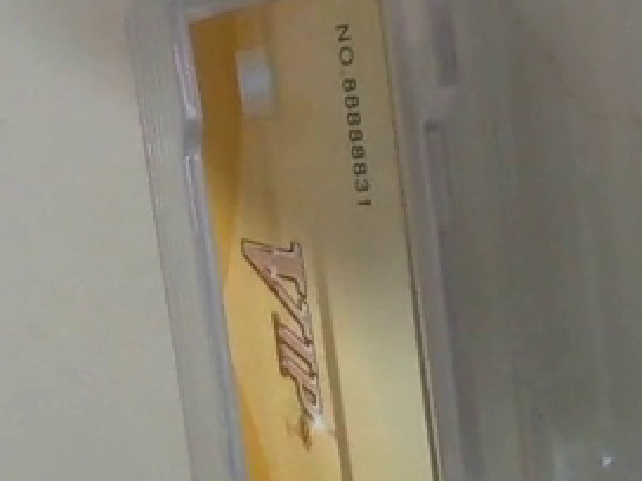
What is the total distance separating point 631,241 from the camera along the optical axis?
164mm

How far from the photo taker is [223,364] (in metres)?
0.16

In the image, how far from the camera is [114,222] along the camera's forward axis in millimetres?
170

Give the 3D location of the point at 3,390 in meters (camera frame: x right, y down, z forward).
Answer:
(-0.060, 0.028, 0.177)

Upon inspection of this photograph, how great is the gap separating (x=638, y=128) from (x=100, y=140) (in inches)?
3.77

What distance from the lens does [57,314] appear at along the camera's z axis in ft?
0.57

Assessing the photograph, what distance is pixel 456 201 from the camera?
0.537 ft

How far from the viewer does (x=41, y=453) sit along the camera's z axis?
17.8 centimetres

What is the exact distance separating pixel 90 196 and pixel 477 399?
79mm

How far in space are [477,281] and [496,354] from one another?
1.4 centimetres

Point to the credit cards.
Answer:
(312,319)

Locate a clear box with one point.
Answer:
(600, 227)

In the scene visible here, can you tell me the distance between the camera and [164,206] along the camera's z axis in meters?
0.17

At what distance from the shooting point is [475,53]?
0.16 metres

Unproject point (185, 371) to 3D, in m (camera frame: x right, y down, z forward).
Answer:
(-0.025, 0.024, 0.174)
